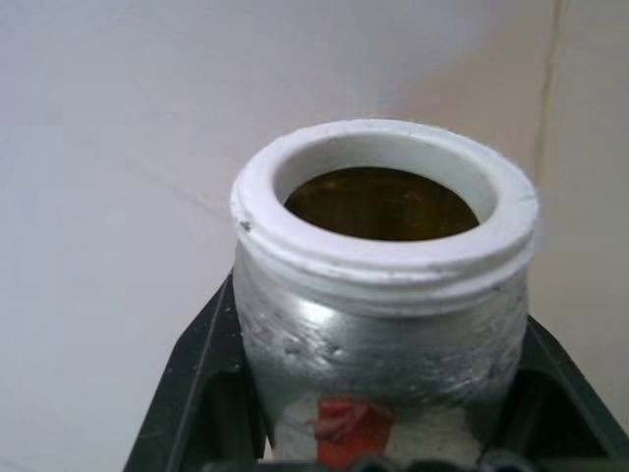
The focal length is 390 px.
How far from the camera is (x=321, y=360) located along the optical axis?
0.180 feet

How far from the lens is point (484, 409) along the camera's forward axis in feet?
0.20

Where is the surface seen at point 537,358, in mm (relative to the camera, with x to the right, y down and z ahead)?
(36, 20, 62)

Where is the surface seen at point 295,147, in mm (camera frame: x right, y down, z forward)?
(-3, -15, 62)

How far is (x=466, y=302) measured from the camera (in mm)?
53

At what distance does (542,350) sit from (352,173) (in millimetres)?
44

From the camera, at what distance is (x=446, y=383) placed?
56 mm

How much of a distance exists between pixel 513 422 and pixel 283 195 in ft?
0.18

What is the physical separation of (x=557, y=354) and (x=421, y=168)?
0.04m

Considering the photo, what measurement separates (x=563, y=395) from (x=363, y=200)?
0.04 meters

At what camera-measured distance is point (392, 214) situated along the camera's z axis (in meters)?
0.07

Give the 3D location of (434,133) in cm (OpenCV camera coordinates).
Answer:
(2.0, -1.8, 6.4)

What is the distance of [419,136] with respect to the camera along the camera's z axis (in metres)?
0.06

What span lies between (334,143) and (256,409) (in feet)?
0.15

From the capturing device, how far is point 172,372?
2.37 inches

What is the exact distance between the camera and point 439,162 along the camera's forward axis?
2.53 inches

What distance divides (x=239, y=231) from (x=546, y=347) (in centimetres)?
5.5

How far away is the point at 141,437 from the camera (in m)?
0.06
